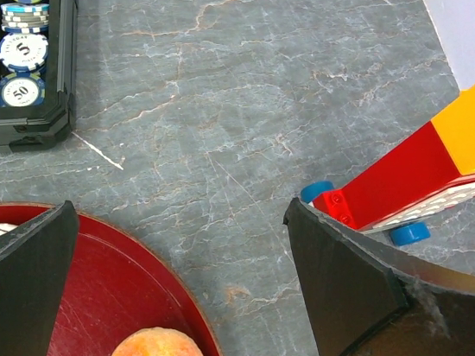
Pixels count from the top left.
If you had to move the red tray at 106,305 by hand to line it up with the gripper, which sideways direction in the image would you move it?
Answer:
right
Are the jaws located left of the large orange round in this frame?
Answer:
No
